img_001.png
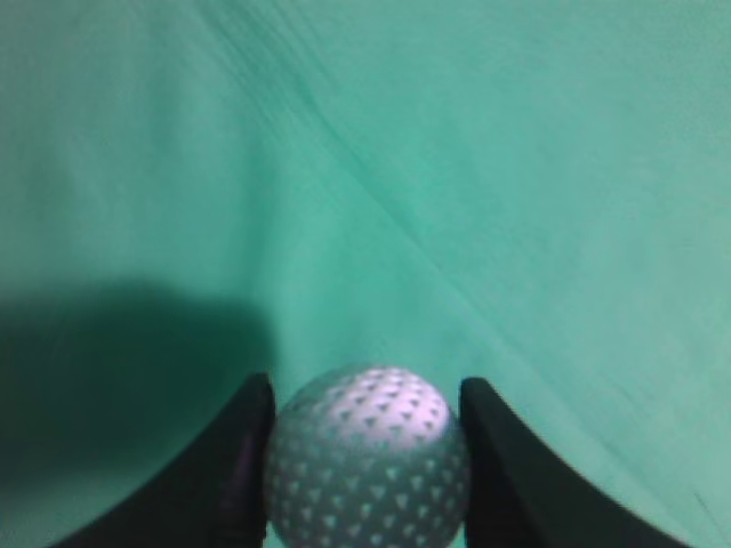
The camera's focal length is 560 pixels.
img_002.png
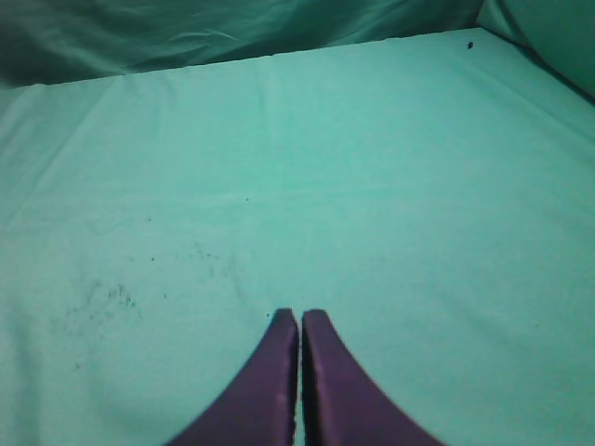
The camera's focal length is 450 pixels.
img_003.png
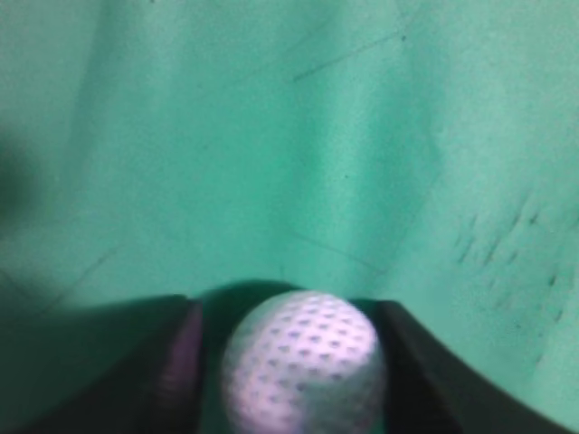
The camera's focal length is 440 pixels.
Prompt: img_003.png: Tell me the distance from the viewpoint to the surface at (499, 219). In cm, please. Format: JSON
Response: {"estimate_cm": 12.9}

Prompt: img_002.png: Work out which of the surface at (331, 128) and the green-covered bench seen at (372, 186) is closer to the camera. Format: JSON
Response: {"estimate": "green-covered bench seen at (372, 186)"}

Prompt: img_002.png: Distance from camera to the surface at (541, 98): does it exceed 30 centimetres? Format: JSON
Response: {"estimate": true}

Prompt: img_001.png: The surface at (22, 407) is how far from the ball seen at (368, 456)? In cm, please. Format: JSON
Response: {"estimate_cm": 17.8}

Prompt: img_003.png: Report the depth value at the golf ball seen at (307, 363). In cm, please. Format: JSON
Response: {"estimate_cm": 9.4}

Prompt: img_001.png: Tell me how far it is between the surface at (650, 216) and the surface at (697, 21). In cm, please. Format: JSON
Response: {"estimate_cm": 7.8}

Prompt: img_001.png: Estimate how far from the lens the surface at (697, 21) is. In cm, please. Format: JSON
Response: {"estimate_cm": 21.7}

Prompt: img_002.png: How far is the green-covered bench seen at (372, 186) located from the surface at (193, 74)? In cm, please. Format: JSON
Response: {"estimate_cm": 37.7}

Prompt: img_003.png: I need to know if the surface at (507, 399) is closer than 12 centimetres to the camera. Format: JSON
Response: {"estimate": true}

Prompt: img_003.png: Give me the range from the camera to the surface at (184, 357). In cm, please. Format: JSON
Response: {"estimate_cm": 8.8}

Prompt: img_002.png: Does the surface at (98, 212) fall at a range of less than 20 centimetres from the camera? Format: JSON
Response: {"estimate": false}

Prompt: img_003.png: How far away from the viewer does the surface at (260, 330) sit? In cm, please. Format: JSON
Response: {"estimate_cm": 10.0}

